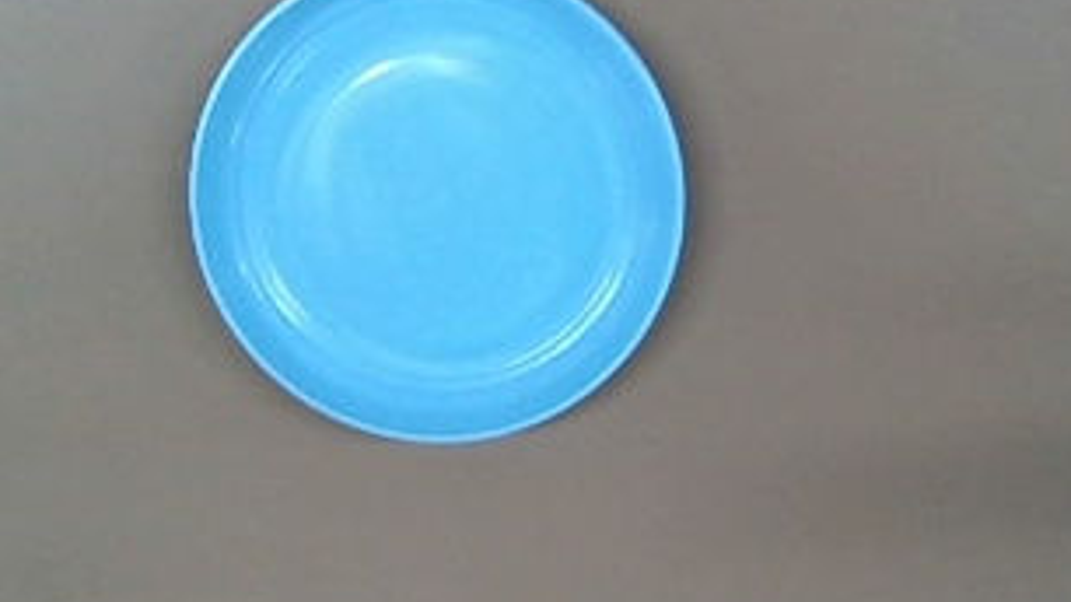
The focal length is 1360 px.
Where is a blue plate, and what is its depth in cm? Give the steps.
Position in the image: (435, 155)
Opposite edges: (190, 196), (684, 196)
Span in pixels = 684 - 190 = 494 px
Real span ≈ 20.0 cm
Distance from the camera = focal length · real span / span in pixels = 1360 · 20.0 / 494 = 55.1 cm
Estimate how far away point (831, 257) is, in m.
0.569
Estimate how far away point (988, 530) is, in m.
0.593
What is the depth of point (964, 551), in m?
0.595
